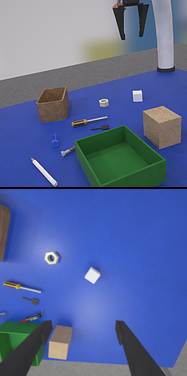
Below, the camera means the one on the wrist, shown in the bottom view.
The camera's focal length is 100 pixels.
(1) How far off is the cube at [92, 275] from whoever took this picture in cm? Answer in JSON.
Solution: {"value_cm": 29.1}
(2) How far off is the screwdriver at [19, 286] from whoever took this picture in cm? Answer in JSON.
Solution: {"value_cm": 32.3}
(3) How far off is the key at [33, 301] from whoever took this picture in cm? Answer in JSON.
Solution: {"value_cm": 35.0}
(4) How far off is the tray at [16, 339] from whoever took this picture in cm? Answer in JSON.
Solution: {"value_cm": 40.4}
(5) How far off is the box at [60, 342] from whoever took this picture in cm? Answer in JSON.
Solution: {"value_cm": 32.0}
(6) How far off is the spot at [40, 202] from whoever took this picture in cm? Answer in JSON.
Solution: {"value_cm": 26.3}
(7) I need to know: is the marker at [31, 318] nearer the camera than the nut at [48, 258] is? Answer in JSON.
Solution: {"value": false}
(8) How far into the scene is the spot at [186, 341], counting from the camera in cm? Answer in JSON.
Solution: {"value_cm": 140.9}
